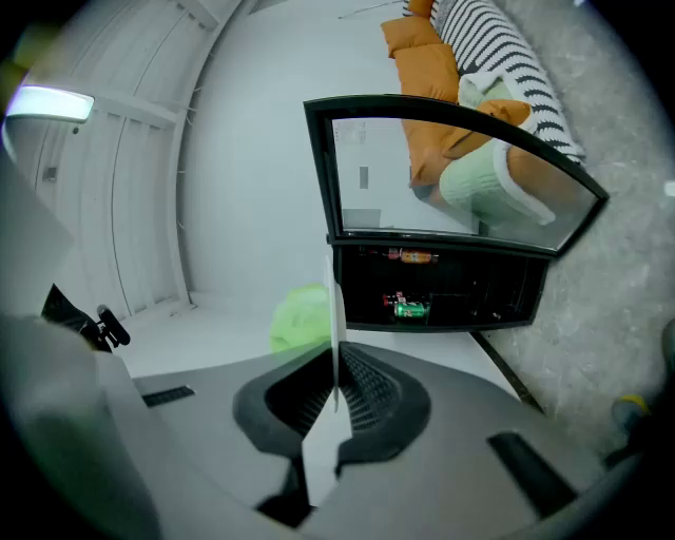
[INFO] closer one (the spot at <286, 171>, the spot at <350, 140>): spot at <350, 140>
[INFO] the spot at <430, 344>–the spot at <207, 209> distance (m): 2.065
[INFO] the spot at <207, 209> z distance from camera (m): 1.132
